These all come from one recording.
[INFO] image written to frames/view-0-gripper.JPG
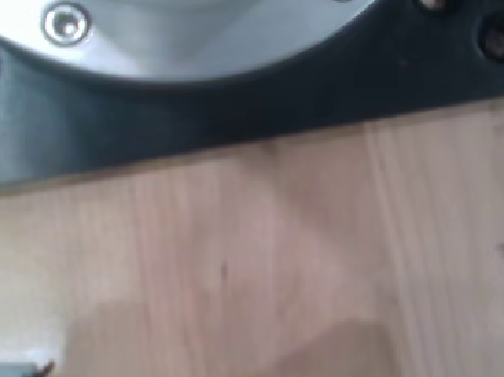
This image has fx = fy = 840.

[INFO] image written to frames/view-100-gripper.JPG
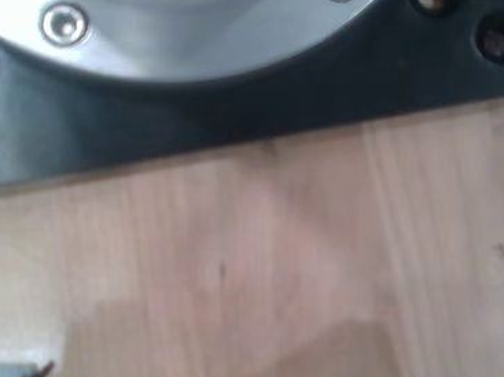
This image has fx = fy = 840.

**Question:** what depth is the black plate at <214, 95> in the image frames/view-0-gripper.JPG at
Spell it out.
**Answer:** Sixteen centimetres

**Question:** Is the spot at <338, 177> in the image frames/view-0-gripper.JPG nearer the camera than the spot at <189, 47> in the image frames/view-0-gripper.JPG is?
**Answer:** No

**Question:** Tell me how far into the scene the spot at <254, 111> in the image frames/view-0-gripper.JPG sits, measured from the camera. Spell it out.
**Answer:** Sixteen centimetres

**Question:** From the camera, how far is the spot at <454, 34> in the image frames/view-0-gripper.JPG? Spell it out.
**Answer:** Eighteen centimetres

